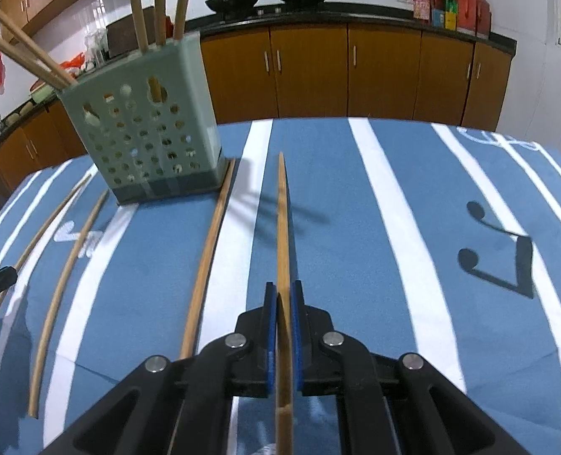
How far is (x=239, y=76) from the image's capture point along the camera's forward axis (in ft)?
3.725

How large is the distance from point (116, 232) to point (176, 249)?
81 millimetres

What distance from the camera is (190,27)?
127.2cm

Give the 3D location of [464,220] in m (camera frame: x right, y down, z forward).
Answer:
(0.165, -0.006, 0.189)

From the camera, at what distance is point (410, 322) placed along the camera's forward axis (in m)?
0.138

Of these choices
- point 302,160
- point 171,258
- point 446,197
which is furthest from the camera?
point 302,160

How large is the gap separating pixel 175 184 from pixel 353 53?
1251mm

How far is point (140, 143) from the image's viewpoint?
7.69 inches

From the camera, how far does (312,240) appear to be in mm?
191

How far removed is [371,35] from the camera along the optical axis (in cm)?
95.9

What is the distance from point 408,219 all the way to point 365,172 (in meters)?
0.071

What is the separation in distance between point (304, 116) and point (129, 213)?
127.1cm

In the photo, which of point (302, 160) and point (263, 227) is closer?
point (263, 227)

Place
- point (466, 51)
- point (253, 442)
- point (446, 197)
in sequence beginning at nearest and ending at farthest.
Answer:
point (253, 442) < point (446, 197) < point (466, 51)

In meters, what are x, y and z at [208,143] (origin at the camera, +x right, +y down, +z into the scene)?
(-0.062, -0.073, 0.209)

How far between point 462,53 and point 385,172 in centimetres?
149.5

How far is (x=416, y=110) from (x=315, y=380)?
161.0cm

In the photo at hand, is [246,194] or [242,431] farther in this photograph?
[246,194]

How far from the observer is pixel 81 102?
150mm

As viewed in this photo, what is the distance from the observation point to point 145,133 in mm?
189

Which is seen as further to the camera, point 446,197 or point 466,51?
point 466,51

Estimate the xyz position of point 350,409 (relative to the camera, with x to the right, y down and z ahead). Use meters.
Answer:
(0.017, 0.044, 0.049)

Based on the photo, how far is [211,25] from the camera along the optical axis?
41.12 inches
